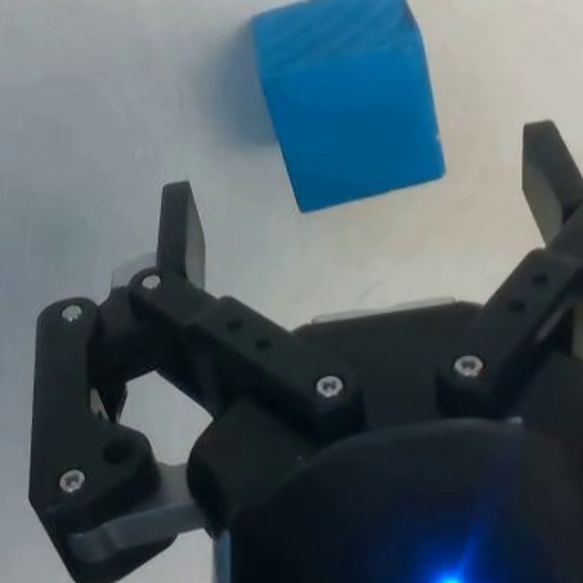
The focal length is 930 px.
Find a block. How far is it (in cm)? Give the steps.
Position in the image: (342, 69)
Opposite edges: (270, 114), (428, 74)
Span in the image = sqrt((428 - 270)**2 + (114 - 74)**2) = 163 px
Real span ~ 4.7 cm
Depth = focal length * real span / span in the image = 930 * 4.7 / 163 = 26.8 cm
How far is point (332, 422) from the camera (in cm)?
13.4
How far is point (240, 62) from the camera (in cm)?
32.6
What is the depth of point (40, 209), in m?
0.362
